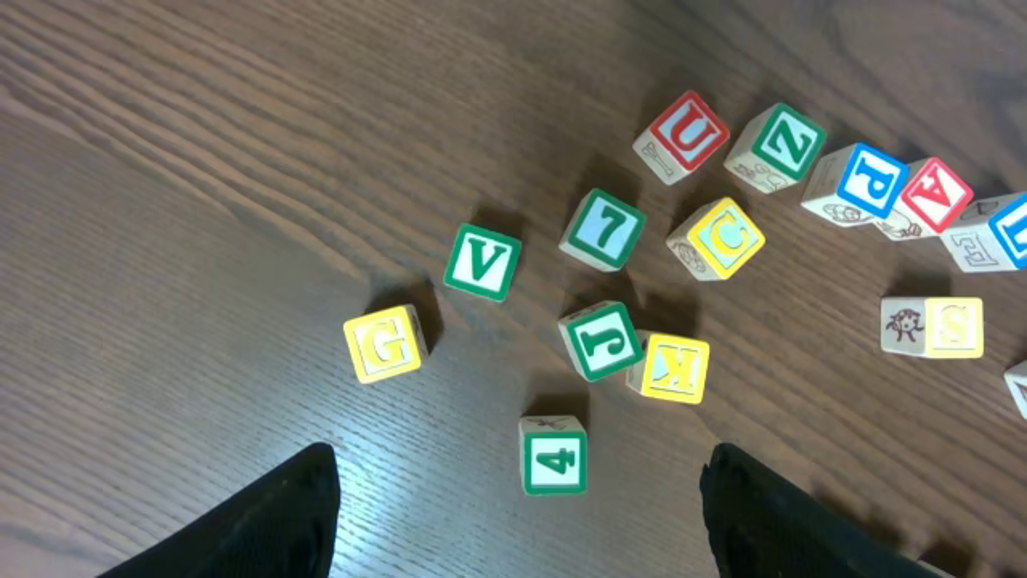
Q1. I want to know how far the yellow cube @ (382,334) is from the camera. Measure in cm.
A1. ~24.1 cm

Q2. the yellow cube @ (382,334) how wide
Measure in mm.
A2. ~33 mm

